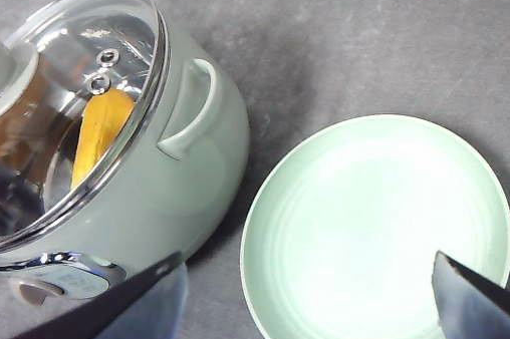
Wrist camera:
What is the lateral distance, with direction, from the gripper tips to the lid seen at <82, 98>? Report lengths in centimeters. left by 22.2
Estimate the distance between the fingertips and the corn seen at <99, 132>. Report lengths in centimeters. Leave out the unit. 32.7
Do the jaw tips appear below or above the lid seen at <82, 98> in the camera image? below
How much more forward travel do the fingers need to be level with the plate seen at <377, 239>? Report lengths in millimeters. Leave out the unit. 189
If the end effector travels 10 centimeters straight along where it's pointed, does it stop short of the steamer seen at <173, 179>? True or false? true
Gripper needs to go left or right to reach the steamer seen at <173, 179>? left
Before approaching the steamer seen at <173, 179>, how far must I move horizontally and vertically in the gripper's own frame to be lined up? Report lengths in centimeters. left by 9.9 / down by 4.9
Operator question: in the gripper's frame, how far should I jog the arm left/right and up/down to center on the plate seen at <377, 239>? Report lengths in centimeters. right by 5.2 / down by 9.7
